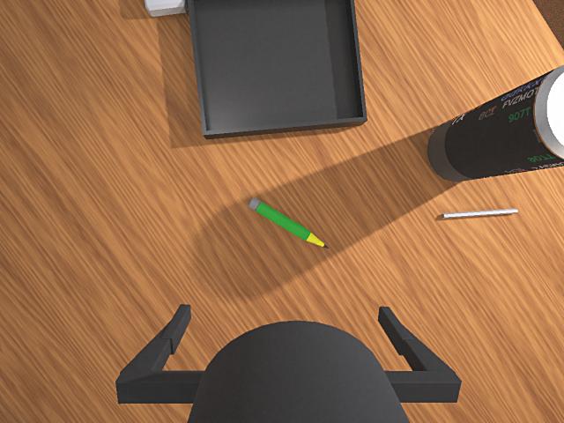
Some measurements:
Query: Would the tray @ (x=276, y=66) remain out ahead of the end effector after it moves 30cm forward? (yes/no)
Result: No.
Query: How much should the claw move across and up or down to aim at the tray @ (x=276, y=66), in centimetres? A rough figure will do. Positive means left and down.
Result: (0, -17)
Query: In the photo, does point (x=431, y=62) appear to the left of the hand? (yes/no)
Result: No.
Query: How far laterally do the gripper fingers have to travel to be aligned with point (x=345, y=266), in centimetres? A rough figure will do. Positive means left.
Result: -7
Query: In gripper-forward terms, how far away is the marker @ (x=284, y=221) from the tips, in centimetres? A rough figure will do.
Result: 12
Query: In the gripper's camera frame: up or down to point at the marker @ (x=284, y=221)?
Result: up
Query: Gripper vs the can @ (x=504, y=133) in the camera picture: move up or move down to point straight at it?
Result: up
